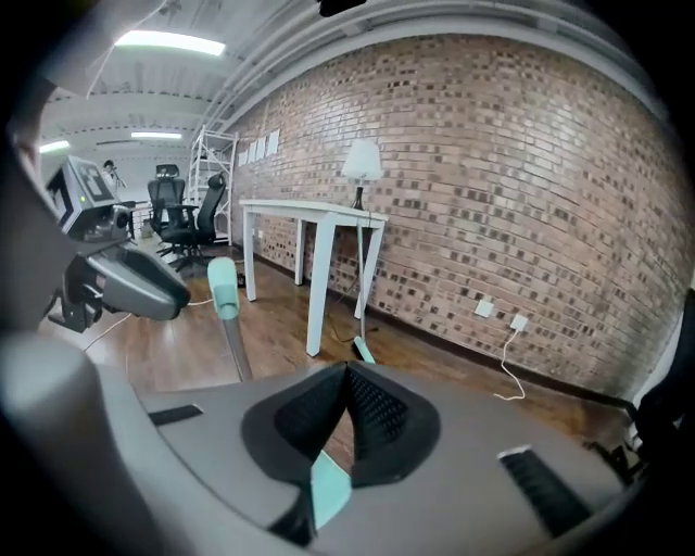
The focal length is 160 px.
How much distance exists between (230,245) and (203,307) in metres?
1.80

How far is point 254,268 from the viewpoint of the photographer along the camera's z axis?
1687 mm

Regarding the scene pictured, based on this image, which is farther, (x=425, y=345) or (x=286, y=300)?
(x=286, y=300)

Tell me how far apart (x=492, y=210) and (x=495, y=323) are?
0.63 meters

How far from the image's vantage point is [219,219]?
237.5cm

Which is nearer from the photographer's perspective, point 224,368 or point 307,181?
point 224,368

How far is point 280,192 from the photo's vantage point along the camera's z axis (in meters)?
1.47

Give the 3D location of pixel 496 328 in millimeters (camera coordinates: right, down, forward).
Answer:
(878, 308, 739)

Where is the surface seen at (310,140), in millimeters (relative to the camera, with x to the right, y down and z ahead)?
(-320, -1160, 1142)

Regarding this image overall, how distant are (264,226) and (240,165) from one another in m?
1.16

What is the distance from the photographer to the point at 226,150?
2031 millimetres

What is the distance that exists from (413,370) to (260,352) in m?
0.82

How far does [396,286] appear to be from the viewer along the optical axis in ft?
3.46

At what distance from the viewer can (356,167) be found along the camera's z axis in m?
0.71

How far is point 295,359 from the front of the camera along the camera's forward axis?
0.75 metres

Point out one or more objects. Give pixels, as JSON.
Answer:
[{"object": "teal pan", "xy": [329, 488]}]

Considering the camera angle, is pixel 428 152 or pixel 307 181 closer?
pixel 428 152

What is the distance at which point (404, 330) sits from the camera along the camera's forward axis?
3.514ft
